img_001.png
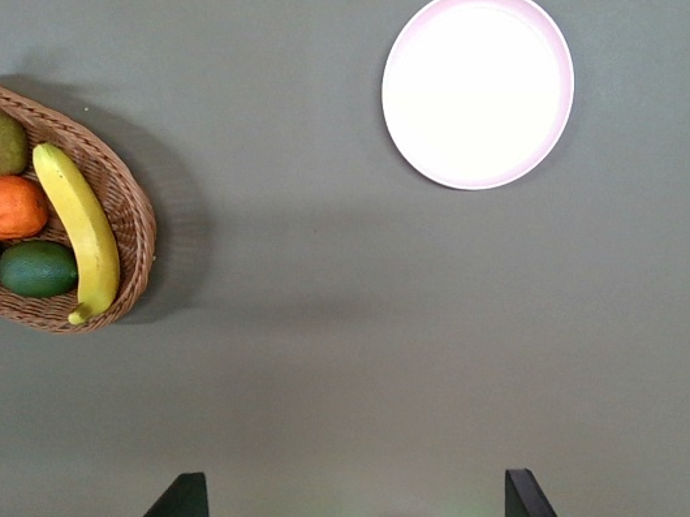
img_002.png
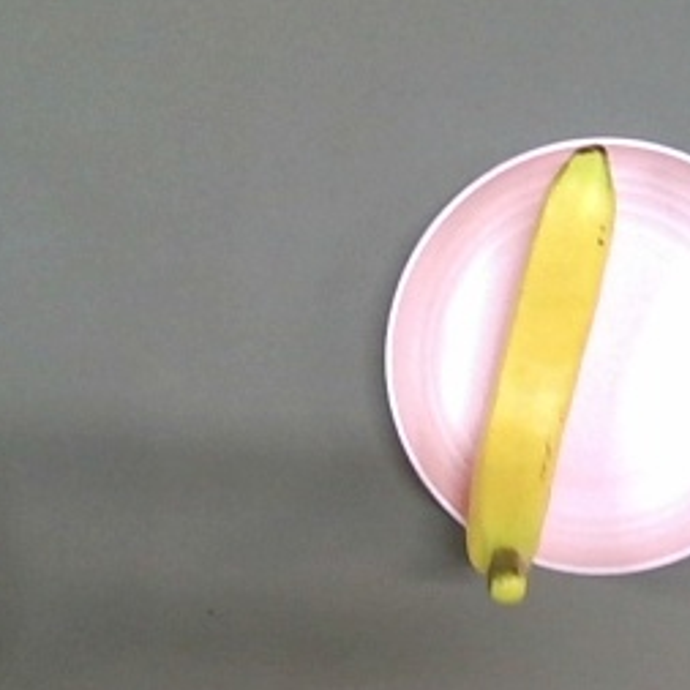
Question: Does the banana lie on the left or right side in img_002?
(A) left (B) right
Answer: B

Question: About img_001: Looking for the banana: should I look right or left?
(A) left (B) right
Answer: A

